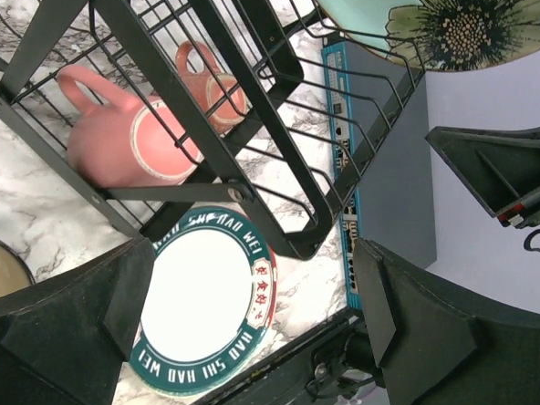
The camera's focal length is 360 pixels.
1. Which one is more distant from the lens: pixel (121,187) or pixel (63,289)?
Pixel (121,187)
2. Which lies at the greater depth: pixel (334,194) or pixel (140,372)?
Pixel (140,372)
3. What depth would a depth sensor at the camera report for pixel (45,107)? A rough figure will do.
31 centimeters
4. Can you tell if pixel (412,184) is closer to the camera than pixel (434,282)? True or false?
False
5. Please estimate how far pixel (63,289) lies from pixel (434,282). A rough figure will do.
10 centimeters
